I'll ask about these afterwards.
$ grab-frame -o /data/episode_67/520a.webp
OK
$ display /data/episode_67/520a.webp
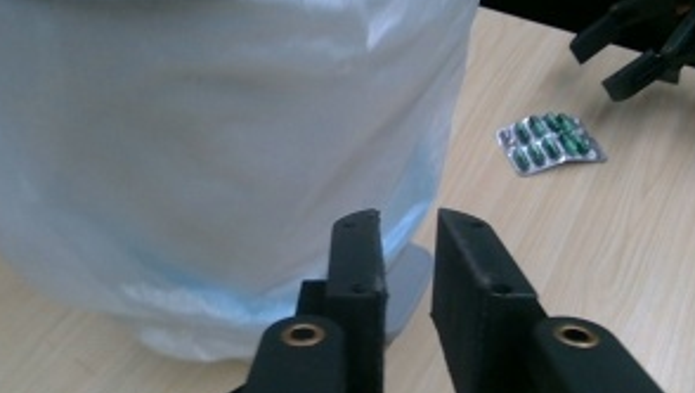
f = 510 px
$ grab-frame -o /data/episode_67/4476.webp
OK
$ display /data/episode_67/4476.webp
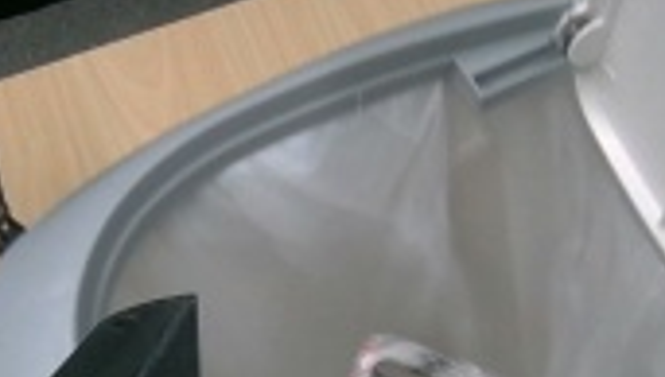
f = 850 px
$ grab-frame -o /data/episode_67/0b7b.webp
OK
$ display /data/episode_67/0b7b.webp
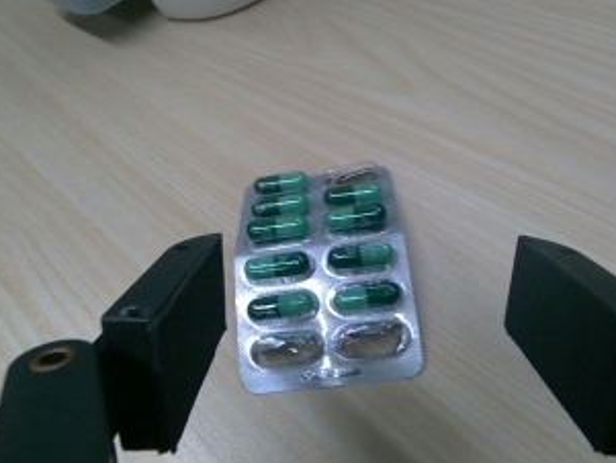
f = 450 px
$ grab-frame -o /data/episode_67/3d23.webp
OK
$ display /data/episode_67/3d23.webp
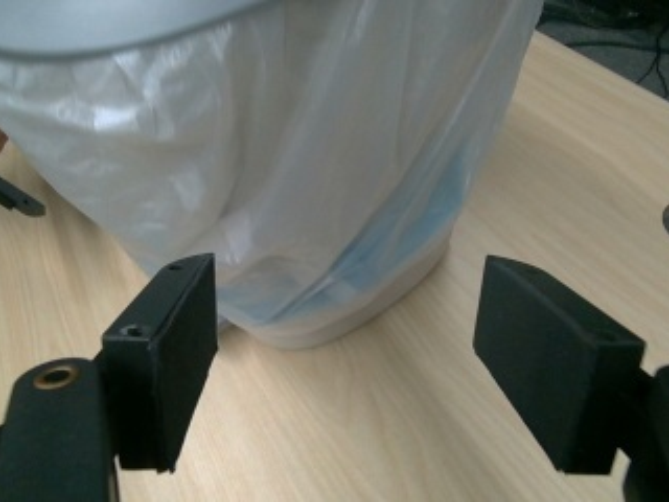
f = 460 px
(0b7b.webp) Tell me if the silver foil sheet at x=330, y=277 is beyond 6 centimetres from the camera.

yes

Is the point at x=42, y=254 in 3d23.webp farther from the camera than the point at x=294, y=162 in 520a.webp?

yes

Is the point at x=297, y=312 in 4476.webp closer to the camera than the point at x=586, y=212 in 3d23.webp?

yes

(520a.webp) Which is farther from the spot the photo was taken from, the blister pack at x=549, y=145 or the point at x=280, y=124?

the blister pack at x=549, y=145

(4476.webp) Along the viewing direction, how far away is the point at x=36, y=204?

roughly 48.9 centimetres

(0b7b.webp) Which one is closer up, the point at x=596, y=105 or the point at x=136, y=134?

the point at x=596, y=105

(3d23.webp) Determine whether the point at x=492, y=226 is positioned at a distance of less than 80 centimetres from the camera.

yes

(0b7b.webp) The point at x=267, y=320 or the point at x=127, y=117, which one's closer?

the point at x=267, y=320

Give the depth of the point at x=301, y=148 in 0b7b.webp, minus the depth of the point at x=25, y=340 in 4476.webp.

3.1 centimetres

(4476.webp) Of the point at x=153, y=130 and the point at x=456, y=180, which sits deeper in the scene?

the point at x=153, y=130

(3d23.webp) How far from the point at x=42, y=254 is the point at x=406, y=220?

roughly 34.6 centimetres

